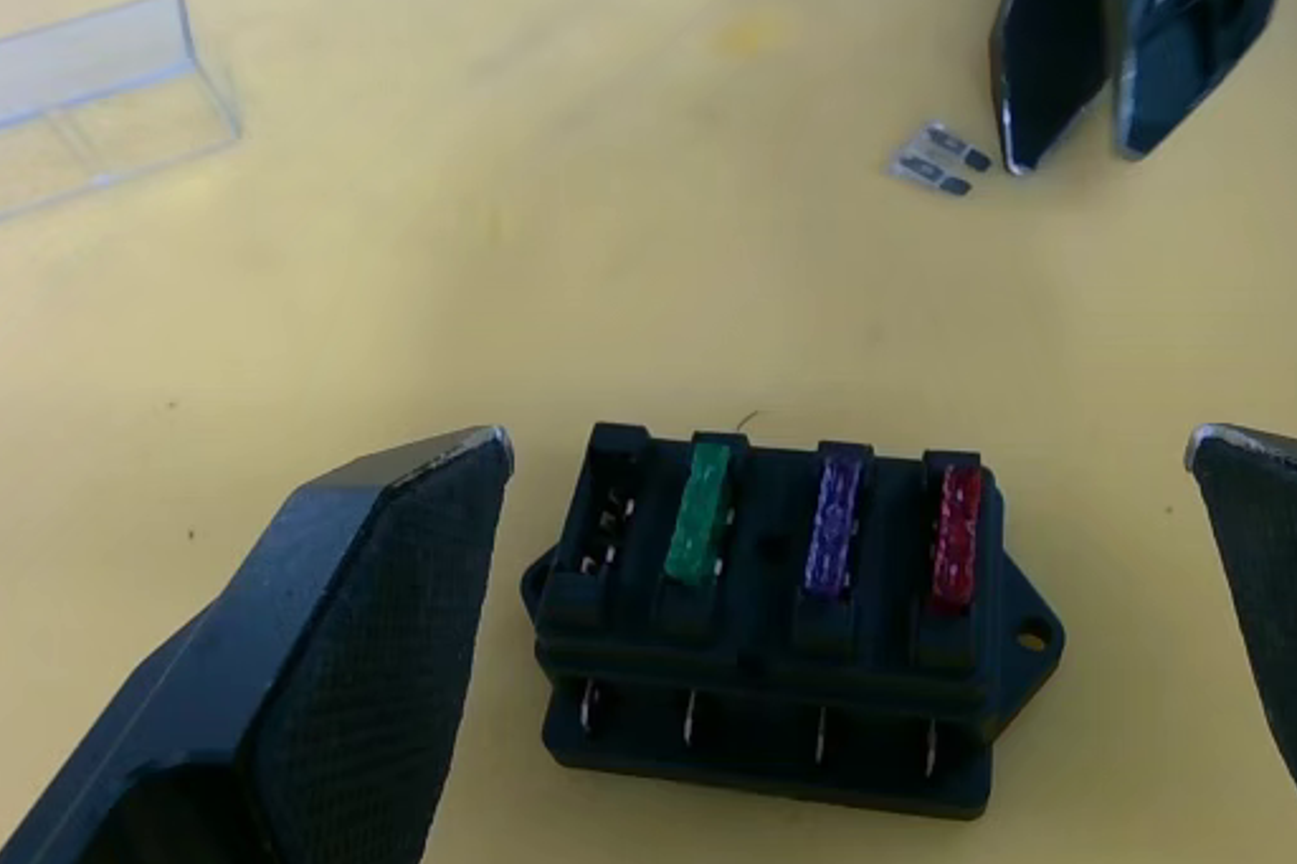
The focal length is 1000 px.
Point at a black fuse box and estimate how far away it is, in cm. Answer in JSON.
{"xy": [811, 624], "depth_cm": 12.3}
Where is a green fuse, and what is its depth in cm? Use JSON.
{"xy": [697, 533], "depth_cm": 13.1}
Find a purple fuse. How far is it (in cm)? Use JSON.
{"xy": [839, 485], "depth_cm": 13.3}
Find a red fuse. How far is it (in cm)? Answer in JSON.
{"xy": [963, 482], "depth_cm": 13.3}
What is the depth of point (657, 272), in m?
0.20
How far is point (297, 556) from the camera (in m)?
0.07
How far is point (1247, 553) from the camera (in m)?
0.09
